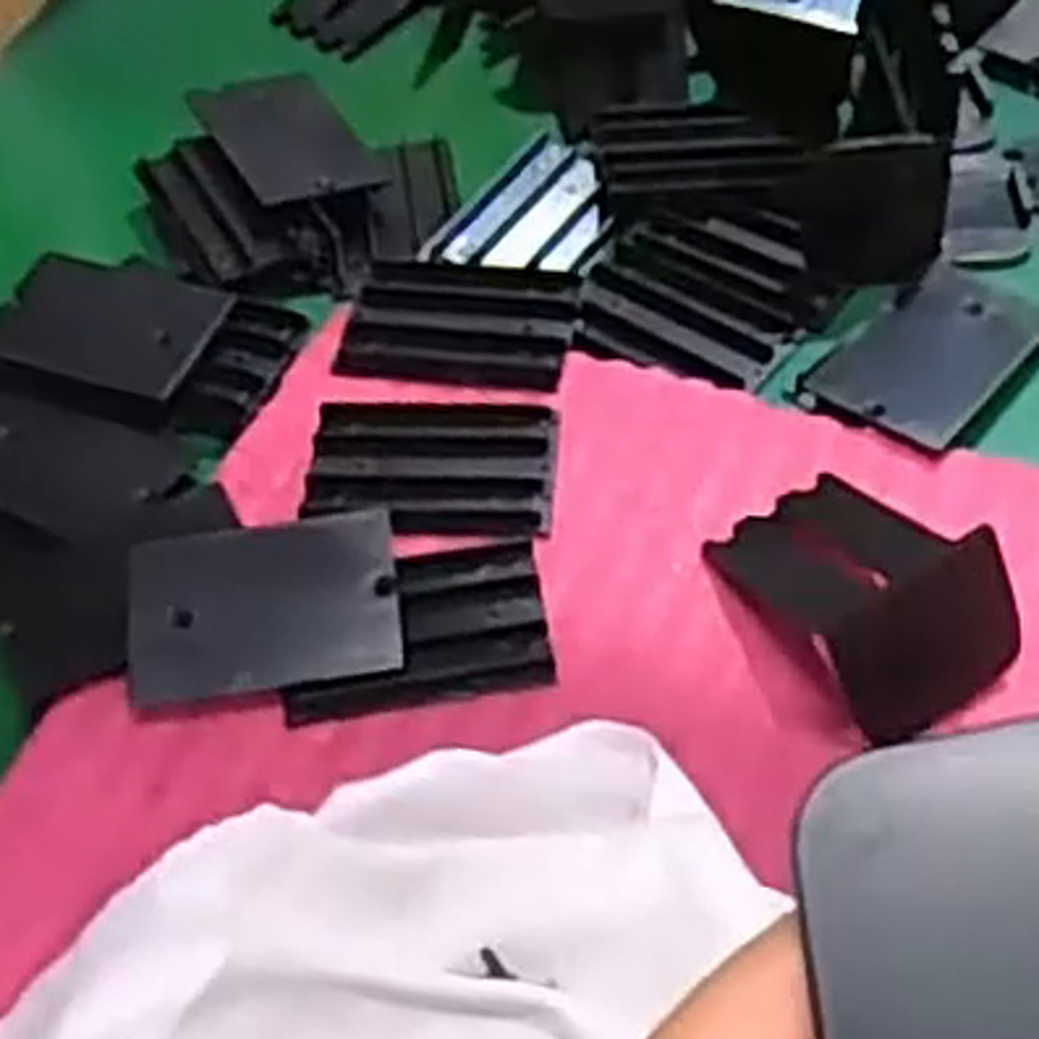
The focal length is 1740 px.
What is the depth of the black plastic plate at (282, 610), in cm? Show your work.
Edge pixels: (126, 631), (397, 591)
True span: about 5.5 cm
Span in pixels = sqrt((397 - 126)^2 + (631 - 591)^2) = 274 px
Depth = focal length * true span / span in pixels = 1740 * 5.5 / 274 = 34.9 cm
